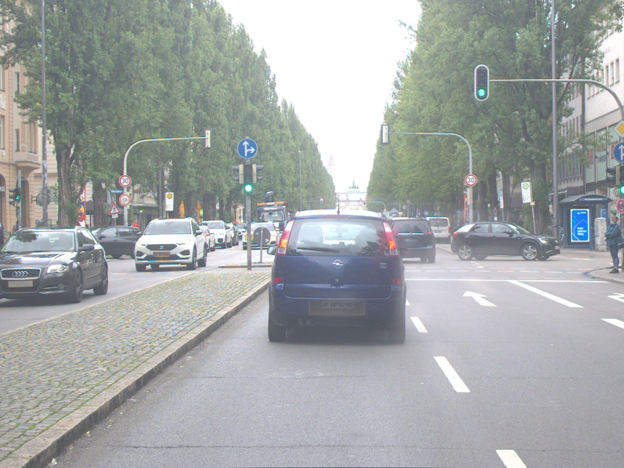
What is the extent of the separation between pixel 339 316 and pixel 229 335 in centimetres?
233

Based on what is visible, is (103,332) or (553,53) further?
(553,53)

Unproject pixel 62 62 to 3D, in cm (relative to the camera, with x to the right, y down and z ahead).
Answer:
(-1373, -942, 7390)

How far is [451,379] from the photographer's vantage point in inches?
498

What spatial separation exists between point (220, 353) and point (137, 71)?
210 ft

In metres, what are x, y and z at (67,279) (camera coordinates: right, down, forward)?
(-4.48, 0.83, 24.56)

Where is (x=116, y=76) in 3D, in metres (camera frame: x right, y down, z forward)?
(-11.14, -8.95, 76.42)

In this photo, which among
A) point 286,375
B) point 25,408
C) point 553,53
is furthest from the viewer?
point 553,53

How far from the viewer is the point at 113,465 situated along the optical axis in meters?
8.11

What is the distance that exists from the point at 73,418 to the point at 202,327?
7.70m

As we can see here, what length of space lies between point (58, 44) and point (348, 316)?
200 ft

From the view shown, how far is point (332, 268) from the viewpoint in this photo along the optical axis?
15.3 metres

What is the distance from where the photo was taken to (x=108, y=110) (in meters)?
76.4

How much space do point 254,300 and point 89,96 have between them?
54.7 metres

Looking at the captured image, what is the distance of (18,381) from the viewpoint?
1136 cm

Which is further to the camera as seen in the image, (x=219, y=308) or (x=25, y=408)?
(x=219, y=308)

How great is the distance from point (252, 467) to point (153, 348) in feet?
20.0

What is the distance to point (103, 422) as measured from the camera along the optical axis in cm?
947

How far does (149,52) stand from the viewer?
252ft

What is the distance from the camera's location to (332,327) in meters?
15.7

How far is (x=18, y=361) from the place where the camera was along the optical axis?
42.1ft

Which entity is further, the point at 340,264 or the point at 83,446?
the point at 340,264

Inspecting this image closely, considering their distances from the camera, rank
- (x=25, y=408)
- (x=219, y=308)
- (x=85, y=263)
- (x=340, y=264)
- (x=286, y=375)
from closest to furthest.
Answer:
(x=25, y=408)
(x=286, y=375)
(x=340, y=264)
(x=219, y=308)
(x=85, y=263)
